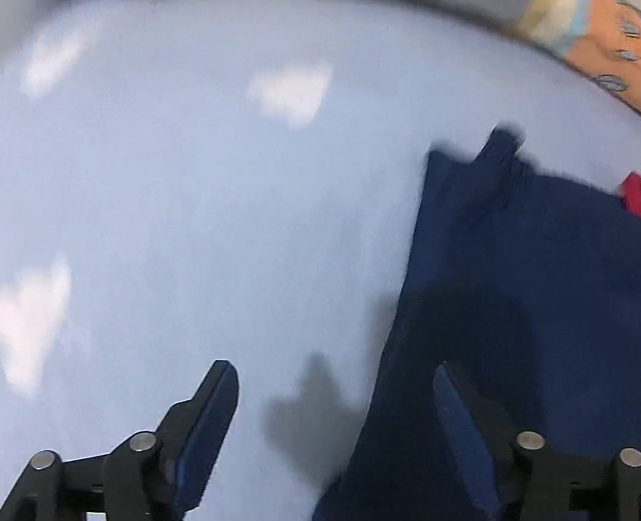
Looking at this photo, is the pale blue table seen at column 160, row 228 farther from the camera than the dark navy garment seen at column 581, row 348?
yes
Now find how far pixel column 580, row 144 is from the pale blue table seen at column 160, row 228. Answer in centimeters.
It comes to 39.4 centimeters.
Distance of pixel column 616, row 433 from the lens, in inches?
That's 6.1 inches.
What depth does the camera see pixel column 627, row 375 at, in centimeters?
I'd estimate 17.3 centimeters.
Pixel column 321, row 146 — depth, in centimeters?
Around 26.9 centimeters.
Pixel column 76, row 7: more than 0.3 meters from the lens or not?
yes
